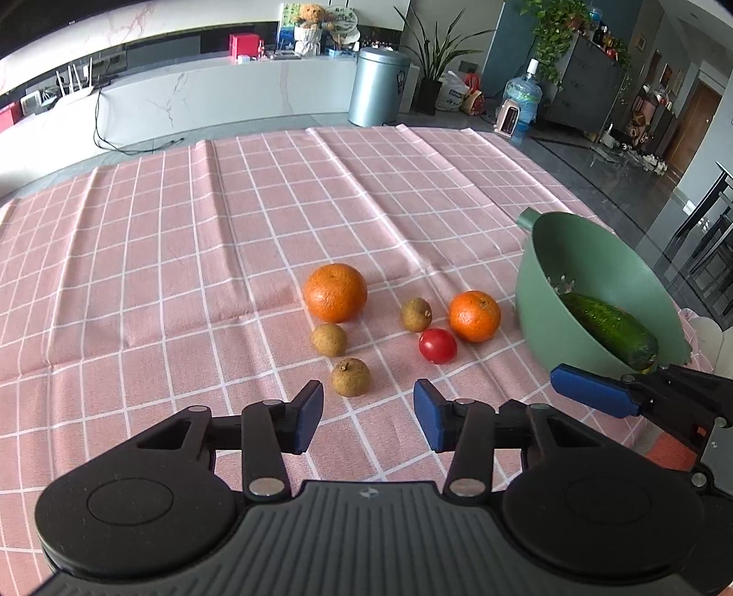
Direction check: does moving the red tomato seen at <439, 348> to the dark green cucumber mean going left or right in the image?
right
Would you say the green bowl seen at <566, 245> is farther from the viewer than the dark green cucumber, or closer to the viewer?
farther
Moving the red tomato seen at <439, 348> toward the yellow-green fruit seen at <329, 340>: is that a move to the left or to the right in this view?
left
